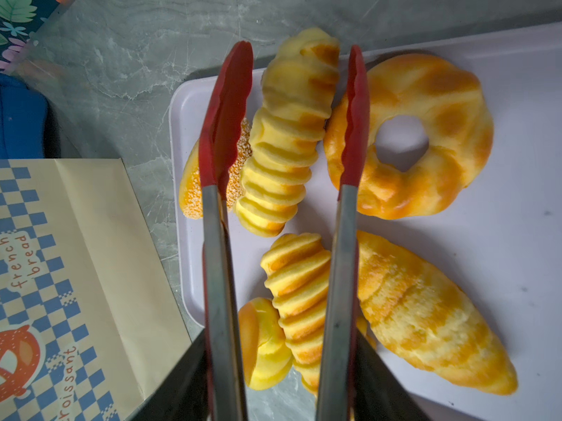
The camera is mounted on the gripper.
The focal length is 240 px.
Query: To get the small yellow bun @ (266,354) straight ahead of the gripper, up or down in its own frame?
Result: Down.
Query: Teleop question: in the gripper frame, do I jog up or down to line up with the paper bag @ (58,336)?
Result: Down.
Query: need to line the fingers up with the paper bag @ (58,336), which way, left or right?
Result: Left.
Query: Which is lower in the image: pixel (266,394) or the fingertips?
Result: Pixel (266,394).
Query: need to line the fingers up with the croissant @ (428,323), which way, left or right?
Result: Right.
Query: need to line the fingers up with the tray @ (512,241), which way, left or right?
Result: Right.
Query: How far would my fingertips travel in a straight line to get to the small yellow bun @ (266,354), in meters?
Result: 0.114 meters.
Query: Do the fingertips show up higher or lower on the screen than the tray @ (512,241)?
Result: Lower.
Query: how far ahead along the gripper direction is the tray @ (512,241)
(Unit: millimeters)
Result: 69 millimeters.
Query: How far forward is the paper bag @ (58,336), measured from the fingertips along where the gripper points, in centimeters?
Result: 8.8 centimeters.
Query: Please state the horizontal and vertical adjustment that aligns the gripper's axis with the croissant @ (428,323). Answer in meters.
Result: 0.095 meters to the right / 0.043 meters down.
